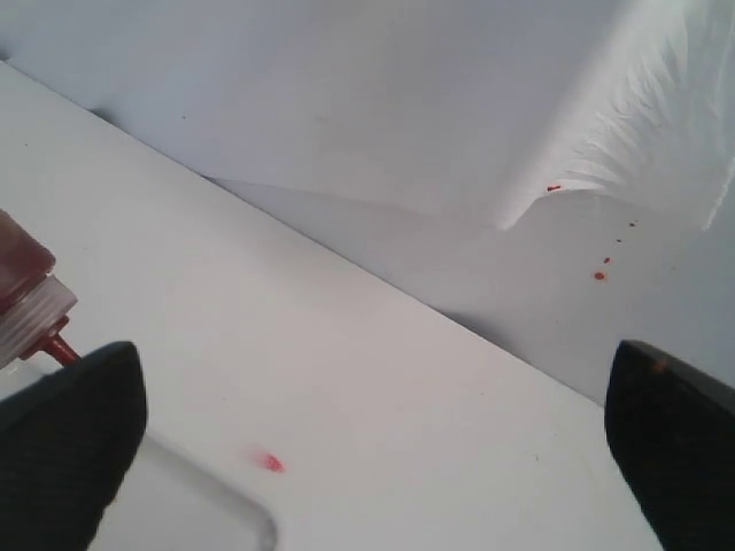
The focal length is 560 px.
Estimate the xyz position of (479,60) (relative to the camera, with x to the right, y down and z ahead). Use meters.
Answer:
(0.097, -0.168, 0.494)

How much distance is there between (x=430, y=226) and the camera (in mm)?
637

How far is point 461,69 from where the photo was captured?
50.8 centimetres

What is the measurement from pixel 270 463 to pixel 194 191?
1.254ft

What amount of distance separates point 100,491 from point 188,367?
40.0cm

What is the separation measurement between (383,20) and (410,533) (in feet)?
1.475

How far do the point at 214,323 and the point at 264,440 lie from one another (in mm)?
134

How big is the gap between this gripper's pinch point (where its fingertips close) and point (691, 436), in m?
0.058

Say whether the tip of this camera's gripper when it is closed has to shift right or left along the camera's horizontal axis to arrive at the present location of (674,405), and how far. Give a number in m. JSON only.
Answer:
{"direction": "right", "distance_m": 0.051}

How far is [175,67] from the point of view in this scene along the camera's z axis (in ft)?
2.243

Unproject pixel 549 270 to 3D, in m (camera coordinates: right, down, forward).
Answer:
(0.195, 0.018, 0.606)

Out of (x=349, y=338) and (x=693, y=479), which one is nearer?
(x=693, y=479)

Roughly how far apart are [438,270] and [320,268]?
0.451 ft

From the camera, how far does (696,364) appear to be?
23.01 inches

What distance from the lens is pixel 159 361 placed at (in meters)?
0.482

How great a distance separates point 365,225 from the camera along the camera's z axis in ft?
2.197

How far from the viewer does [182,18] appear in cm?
65.1

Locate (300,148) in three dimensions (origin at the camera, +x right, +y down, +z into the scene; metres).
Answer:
(-0.077, -0.120, 0.652)

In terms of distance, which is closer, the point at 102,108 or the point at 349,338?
the point at 349,338

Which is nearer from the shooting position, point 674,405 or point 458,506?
point 674,405

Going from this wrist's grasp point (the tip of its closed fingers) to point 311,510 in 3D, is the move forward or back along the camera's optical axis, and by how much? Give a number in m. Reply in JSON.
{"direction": "forward", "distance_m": 0.302}

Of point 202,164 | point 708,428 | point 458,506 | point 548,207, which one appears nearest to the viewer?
point 708,428

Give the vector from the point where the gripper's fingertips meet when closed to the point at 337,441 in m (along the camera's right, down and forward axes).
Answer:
(-0.027, 0.125, 0.358)

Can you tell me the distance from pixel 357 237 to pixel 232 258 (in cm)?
15.1

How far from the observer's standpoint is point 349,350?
1.879 ft

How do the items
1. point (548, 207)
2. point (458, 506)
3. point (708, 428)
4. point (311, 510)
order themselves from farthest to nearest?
point (548, 207) → point (458, 506) → point (311, 510) → point (708, 428)

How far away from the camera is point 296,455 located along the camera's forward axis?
0.454 metres
